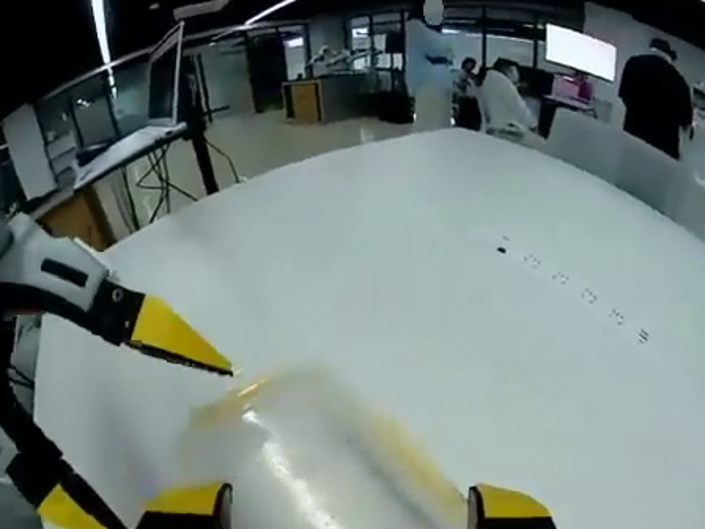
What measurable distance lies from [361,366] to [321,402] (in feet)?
0.15

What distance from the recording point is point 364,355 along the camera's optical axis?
0.871 ft

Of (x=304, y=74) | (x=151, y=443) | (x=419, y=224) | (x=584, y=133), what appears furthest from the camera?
(x=304, y=74)

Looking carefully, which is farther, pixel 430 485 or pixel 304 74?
pixel 304 74

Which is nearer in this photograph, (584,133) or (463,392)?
(463,392)

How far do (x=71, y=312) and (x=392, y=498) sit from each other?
205 mm

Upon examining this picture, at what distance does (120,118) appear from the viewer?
3.73 metres

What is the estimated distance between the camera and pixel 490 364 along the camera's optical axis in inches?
9.79

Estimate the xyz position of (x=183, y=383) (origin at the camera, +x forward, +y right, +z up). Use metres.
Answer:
(0.247, -0.149, -0.098)

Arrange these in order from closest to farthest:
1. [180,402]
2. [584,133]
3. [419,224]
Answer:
[180,402], [419,224], [584,133]

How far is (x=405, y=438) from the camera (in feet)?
0.66

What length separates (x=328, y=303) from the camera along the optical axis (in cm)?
32.0

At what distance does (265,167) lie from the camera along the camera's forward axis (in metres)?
2.66

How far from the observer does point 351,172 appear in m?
0.63

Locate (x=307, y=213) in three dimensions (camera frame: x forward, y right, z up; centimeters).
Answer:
(48.8, -6.6, 7.8)

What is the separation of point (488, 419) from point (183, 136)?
722mm

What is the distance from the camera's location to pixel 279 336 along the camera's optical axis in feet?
0.94

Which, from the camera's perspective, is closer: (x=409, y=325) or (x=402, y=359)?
(x=402, y=359)

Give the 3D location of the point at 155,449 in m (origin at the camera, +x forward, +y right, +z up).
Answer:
(0.193, -0.156, -0.137)

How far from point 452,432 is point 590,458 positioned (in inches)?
4.65

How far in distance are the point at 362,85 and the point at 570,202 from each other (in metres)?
4.25

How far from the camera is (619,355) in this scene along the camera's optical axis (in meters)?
0.24

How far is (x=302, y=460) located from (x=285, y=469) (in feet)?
0.04
